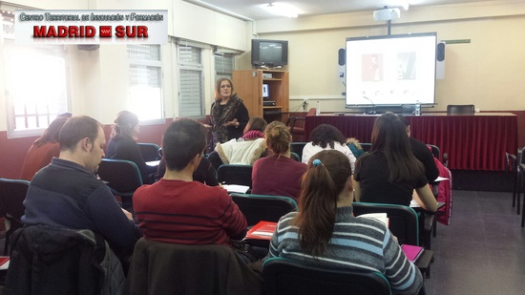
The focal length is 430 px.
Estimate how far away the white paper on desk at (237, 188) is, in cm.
289.9
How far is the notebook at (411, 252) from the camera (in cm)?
175.6
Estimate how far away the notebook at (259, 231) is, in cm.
200.4
